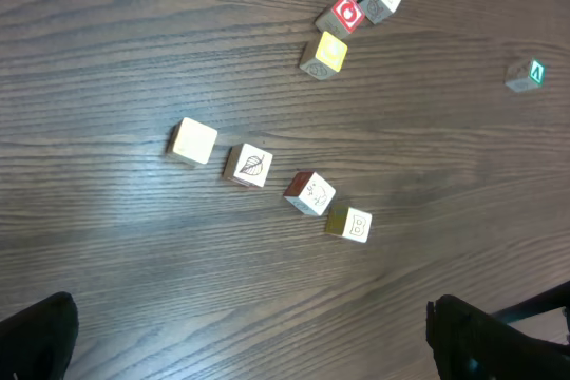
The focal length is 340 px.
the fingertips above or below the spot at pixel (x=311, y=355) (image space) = Above.
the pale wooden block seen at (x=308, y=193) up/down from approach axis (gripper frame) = Down 2.7 inches.
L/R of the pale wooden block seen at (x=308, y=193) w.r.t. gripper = Right.
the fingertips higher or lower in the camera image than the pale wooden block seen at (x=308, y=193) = Lower.
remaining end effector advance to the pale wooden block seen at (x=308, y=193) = 8.3 inches.
